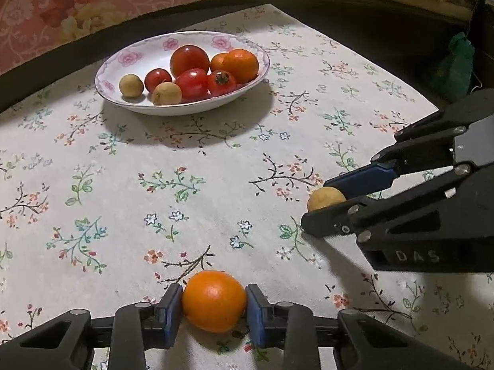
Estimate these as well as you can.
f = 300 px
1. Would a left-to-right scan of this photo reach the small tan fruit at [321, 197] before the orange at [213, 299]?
no
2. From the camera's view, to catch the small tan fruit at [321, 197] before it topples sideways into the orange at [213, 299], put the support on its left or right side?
left
